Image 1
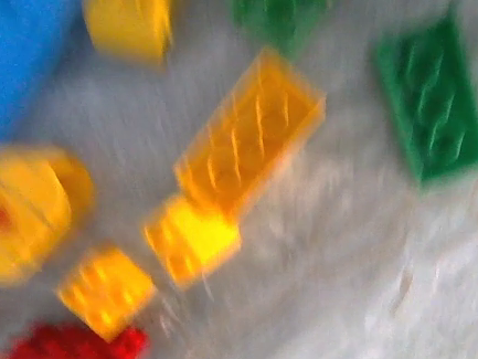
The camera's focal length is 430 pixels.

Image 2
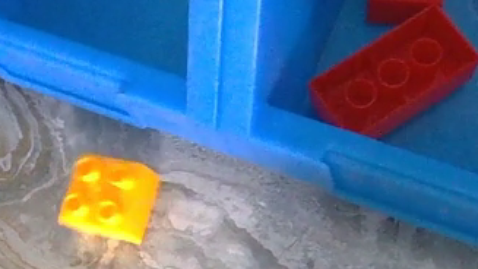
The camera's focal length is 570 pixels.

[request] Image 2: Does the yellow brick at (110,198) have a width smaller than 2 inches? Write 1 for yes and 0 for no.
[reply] 1
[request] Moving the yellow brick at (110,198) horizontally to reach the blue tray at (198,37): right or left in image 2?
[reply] right
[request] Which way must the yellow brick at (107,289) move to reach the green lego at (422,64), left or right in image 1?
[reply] right
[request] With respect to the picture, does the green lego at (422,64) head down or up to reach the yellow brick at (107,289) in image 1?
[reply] down
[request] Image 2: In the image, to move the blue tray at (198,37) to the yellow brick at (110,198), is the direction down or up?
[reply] down
